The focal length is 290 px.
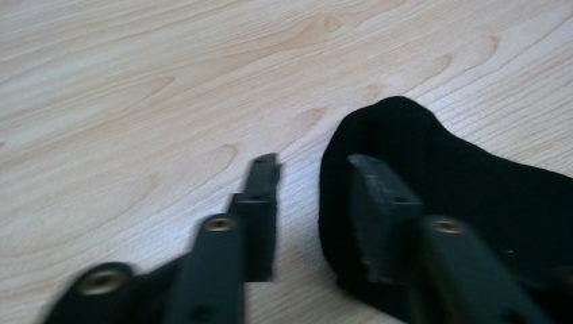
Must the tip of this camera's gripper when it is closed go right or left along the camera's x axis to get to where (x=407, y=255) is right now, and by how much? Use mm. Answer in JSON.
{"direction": "right", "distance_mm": 20}

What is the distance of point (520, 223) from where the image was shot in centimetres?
9.9

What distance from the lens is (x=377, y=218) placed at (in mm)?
76

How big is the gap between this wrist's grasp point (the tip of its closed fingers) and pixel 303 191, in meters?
0.023

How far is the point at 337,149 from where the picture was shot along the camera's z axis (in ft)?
0.410

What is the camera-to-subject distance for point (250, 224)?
7.6 cm

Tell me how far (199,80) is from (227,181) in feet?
0.226

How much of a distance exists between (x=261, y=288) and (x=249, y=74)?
0.377ft

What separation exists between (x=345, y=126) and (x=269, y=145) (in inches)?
1.51

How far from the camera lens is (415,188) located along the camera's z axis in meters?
0.115

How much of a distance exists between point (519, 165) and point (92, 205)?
19.5 cm

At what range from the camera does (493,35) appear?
173mm

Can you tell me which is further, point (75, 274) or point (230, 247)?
point (75, 274)

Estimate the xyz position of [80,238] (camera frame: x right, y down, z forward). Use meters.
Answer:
(-0.093, 0.035, 0.131)

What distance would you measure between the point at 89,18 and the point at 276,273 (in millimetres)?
216

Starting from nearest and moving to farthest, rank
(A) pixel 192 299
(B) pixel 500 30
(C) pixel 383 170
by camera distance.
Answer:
(A) pixel 192 299 < (C) pixel 383 170 < (B) pixel 500 30

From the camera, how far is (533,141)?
140 mm

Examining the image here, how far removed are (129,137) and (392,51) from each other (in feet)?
0.512

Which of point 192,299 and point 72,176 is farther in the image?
point 72,176

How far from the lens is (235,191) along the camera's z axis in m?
0.137

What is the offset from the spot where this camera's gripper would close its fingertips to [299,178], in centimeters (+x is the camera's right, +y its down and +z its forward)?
(-0.4, 0.1, 2.6)

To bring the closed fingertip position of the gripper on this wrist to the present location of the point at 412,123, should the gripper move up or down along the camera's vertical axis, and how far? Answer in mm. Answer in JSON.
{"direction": "up", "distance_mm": 23}

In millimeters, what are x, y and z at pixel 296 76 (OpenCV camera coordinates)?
(6, -49, 167)

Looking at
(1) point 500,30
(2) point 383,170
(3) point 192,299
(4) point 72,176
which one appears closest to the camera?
(3) point 192,299

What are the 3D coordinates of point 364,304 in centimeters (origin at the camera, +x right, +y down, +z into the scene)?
(2.6, 4.7, 9.6)

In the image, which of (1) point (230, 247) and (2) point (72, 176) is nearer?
(1) point (230, 247)

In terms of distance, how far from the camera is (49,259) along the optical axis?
12.8 centimetres
